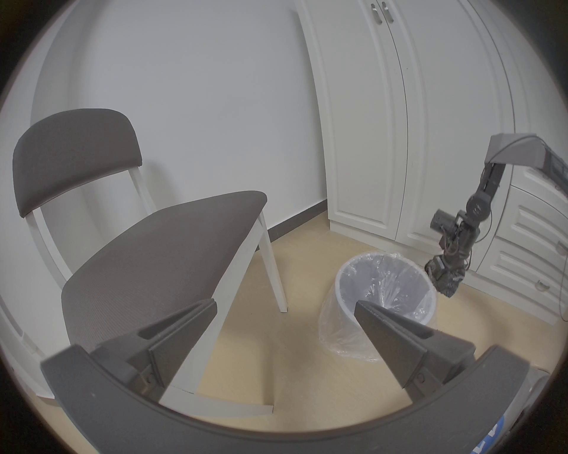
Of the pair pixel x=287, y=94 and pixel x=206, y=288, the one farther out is pixel x=287, y=94.
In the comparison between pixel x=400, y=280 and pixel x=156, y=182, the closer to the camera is pixel x=400, y=280.
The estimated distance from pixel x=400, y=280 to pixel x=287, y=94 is 99.9 centimeters.
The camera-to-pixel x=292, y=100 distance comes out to 72.4 centimeters.
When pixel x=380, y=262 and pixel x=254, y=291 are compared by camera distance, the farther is pixel x=254, y=291.
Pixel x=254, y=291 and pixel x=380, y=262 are 50.2 centimeters apart.
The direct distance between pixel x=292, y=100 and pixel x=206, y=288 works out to 99.6 centimeters.
